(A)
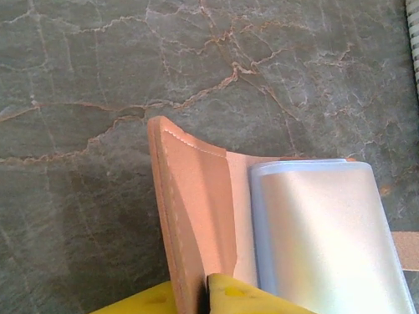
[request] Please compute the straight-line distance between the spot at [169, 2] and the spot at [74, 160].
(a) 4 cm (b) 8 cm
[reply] b
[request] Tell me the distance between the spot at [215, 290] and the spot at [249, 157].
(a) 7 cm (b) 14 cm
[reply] a
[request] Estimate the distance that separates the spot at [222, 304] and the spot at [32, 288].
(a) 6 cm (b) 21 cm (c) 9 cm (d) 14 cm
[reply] a
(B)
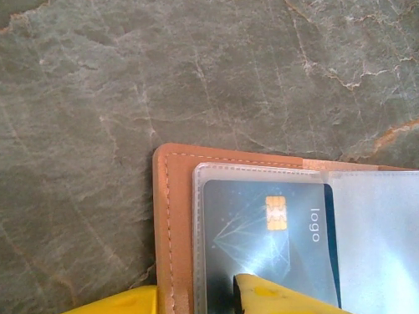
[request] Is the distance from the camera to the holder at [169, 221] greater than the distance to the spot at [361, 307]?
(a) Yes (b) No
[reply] b
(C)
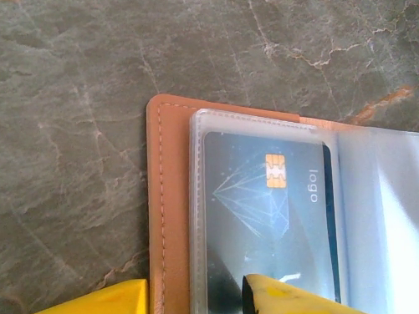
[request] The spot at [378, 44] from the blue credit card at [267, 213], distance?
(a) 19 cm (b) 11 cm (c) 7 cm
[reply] b
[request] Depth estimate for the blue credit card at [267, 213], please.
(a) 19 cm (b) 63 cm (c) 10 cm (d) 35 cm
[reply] c
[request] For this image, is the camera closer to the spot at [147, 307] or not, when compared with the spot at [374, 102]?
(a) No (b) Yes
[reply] b
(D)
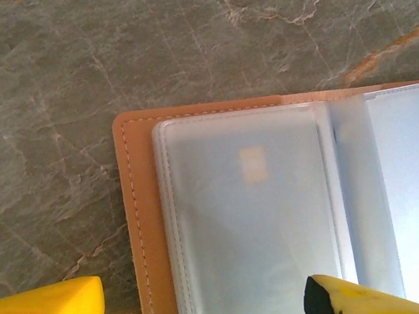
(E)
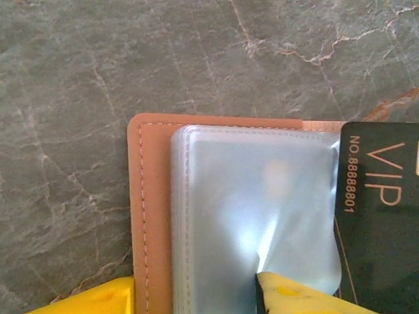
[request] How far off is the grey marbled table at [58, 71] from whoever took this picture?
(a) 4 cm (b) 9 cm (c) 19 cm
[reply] b
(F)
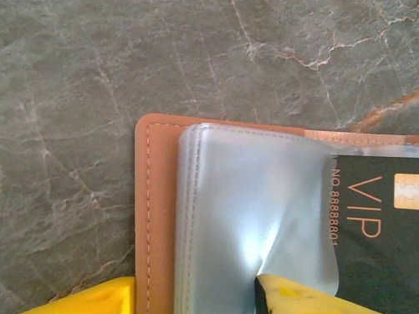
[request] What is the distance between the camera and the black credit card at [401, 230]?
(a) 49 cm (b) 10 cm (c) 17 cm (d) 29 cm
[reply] b
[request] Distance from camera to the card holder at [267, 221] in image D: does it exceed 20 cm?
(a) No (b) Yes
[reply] a
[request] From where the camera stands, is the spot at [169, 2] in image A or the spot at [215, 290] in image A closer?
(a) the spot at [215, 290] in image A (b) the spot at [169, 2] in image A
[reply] a
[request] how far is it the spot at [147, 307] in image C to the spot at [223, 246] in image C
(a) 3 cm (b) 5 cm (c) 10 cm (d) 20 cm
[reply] a
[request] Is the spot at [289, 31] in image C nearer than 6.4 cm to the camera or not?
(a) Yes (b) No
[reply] b
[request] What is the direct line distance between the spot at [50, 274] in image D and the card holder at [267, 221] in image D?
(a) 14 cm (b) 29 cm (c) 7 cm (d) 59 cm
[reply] c
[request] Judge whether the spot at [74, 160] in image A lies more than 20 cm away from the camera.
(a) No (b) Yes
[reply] a
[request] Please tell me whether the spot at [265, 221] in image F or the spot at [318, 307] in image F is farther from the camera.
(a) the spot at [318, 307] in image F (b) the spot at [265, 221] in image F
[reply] b
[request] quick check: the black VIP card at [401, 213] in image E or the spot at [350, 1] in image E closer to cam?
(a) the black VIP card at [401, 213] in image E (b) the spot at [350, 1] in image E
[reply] a
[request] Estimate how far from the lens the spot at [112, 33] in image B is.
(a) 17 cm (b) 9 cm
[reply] b
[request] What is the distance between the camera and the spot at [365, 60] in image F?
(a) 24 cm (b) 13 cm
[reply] b
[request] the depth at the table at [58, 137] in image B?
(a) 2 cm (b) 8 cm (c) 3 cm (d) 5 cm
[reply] b
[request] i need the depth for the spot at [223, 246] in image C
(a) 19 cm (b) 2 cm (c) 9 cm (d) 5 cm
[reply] c
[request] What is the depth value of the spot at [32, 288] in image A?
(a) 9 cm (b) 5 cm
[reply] a
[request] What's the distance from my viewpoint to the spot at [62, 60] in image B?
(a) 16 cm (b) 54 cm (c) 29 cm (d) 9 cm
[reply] d
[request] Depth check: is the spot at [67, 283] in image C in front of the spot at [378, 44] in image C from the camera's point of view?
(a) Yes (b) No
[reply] a
